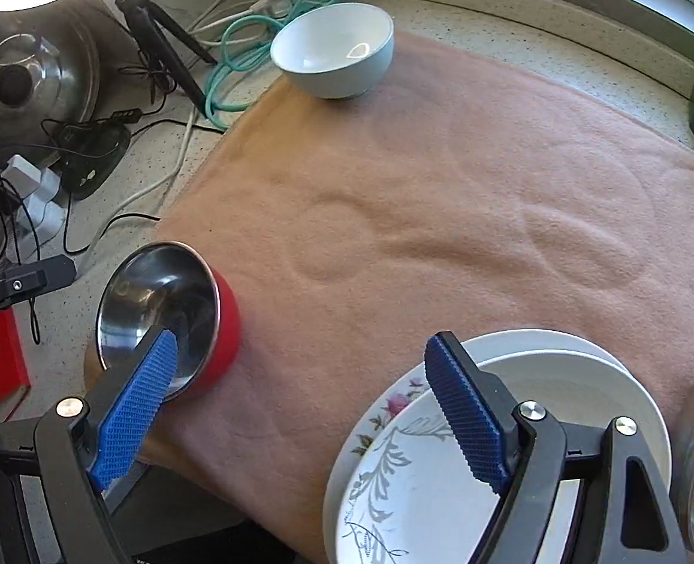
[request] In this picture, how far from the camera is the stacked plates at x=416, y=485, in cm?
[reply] approx. 17.8 cm
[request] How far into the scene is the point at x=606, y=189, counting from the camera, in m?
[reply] approx. 0.229 m
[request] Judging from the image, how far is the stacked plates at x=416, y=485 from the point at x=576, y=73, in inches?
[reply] approx. 16.6 in
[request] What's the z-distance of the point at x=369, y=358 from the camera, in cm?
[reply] approx. 23.4 cm
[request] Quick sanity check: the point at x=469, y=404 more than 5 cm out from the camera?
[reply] yes
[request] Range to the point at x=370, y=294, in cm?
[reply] approx. 24.7 cm
